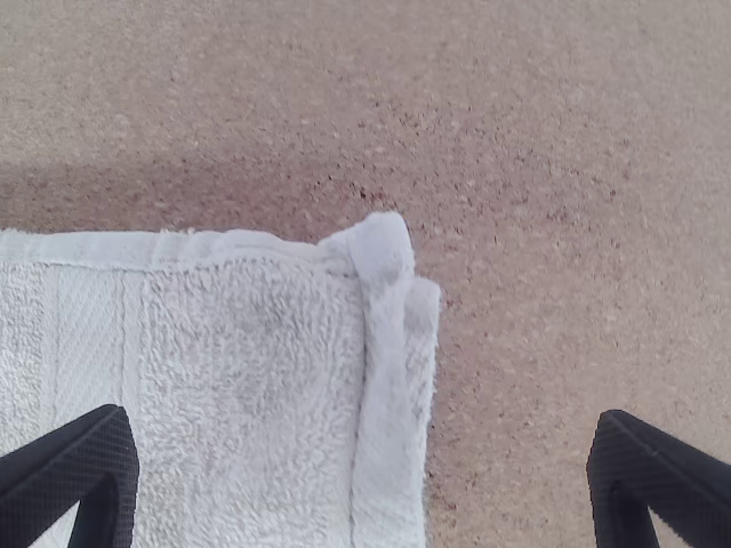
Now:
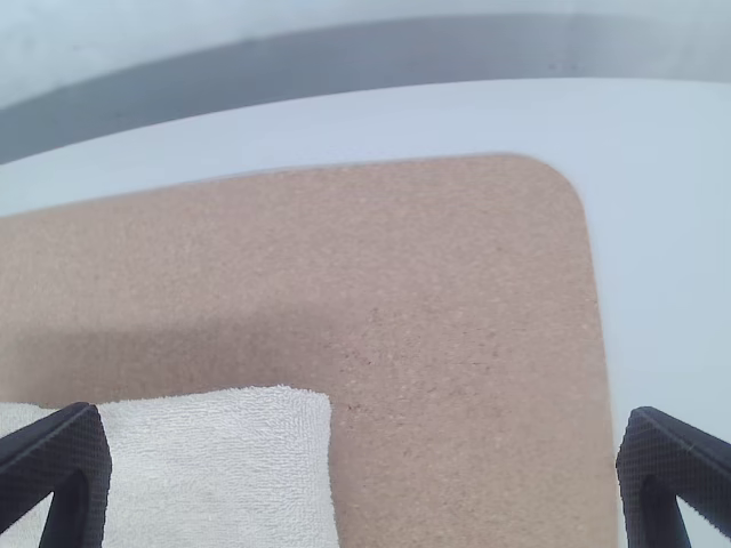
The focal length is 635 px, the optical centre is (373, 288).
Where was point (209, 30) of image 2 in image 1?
out of view
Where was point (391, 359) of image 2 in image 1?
[457, 126]
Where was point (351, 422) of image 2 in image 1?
[361, 223]
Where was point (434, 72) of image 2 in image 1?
out of view
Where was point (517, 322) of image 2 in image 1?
[663, 136]
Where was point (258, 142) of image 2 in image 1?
out of view
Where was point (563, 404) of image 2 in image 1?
[706, 288]
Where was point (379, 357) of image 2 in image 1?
[437, 119]
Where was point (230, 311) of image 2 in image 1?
out of view
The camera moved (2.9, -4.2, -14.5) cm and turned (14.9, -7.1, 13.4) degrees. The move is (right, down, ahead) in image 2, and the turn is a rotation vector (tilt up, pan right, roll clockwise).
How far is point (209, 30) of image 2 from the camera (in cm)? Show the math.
Same point in image 1: out of view, so can't triangulate
Estimated depth: about 64.6 cm
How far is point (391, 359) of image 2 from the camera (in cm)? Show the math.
Same point in image 1: (457, 126)
Lens distortion: small
Corrected for the turn = (457, 126) rotated by (-14.9, 7.1, -13.4) degrees = (513, 268)
Shift in x = 513 - 391 = 122 px
Pixels from centre = 513 - 373 = 140 px
Depth = (focal length * move right - pixels from centre * move ahead) / shift = (635 * 2.9 - 140 * (-14.5)) / 122 = (1841.5 - (-2030)) / 122 = 3871.5 / 122 = 31.7 cm
